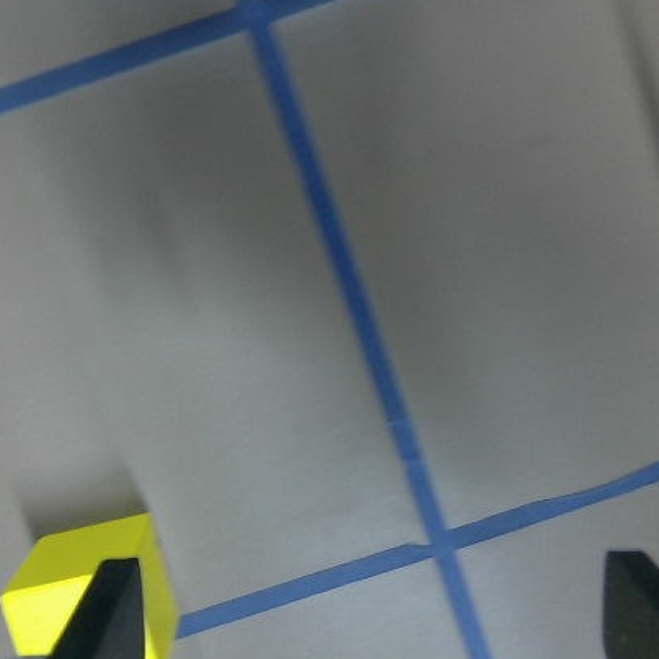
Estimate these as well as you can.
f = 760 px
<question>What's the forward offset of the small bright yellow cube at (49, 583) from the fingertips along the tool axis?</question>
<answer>Looks like 11.6 cm.</answer>
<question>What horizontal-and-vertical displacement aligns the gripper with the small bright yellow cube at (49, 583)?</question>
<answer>Shift 11.1 cm to the left and 6.2 cm down.</answer>
